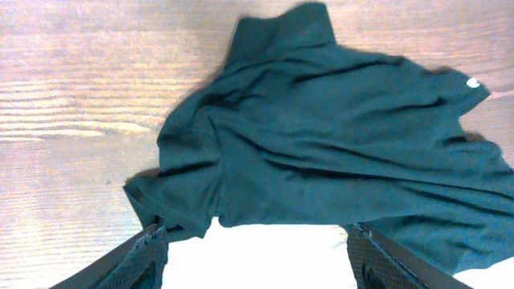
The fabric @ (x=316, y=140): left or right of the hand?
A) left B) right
B)

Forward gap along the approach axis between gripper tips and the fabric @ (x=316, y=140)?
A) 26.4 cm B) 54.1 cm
A)

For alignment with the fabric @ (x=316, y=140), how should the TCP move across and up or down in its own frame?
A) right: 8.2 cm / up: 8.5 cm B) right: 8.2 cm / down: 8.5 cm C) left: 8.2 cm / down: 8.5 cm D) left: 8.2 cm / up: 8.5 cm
B)

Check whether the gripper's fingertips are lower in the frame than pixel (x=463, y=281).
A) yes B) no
B)

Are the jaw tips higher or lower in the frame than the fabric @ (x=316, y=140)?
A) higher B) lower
B)

